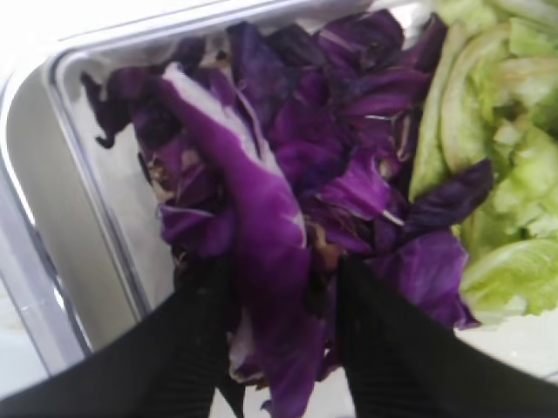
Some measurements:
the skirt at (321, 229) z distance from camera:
Skirt not visible.
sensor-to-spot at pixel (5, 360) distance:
15.4 centimeters.
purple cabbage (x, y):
(261, 201)
